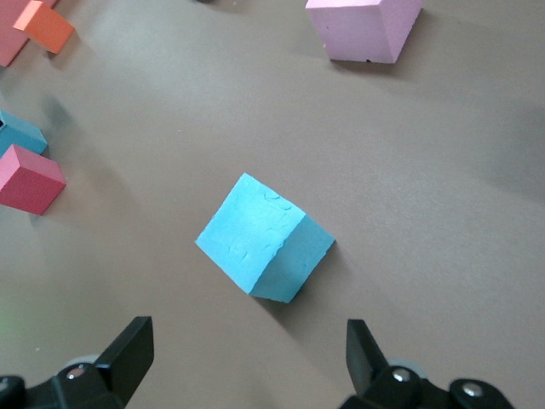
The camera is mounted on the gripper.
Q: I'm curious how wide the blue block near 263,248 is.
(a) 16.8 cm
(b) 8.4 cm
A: b
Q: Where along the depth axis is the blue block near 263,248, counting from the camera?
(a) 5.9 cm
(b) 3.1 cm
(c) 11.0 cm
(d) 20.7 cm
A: d
